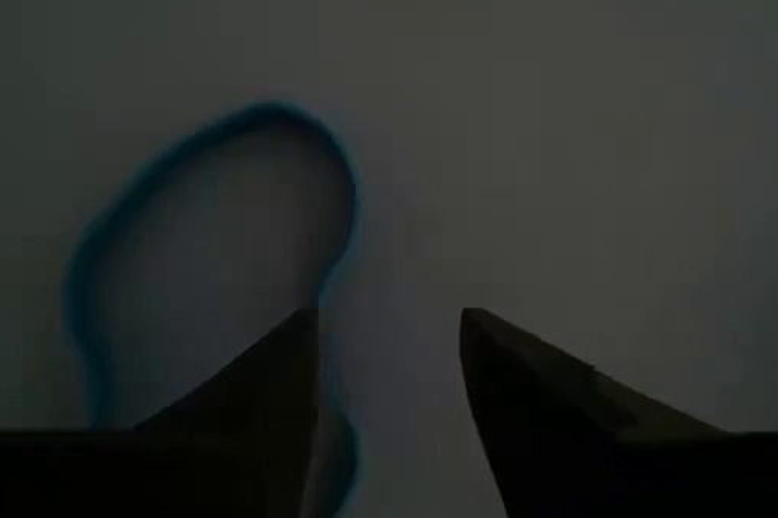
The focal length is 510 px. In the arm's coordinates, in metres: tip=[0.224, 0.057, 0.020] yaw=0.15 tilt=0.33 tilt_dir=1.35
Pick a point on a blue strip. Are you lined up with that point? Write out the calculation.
Blue strip: at (266, 113)
Going straight down, the gripper lands at: (373, 307)
Gap right in the image: about -0.029 m
Gap up in the image: about 0.051 m
Image right, in the arm's axes = (cos(yaw), sin(yaw)) = (cos(0.15), sin(0.15)) = (0.989, 0.149)
Image up, in the arm's axes = (-sin(yaw), cos(yaw)) = (-0.149, 0.989)
Move = gap right * image right + gap up * image up = -0.029 * (0.989, 0.149) + 0.051 * (-0.149, 0.989) = (-0.036, 0.046) m
New position = tip + move = (0.224, 0.057) + (-0.036, 0.046) = (0.188, 0.103) m
Distance to move = sqrt((-0.036)^2 + 0.046^2) = 0.058 m
Lined up (within 0.02 m)? 0.058 >= 0.02, so no
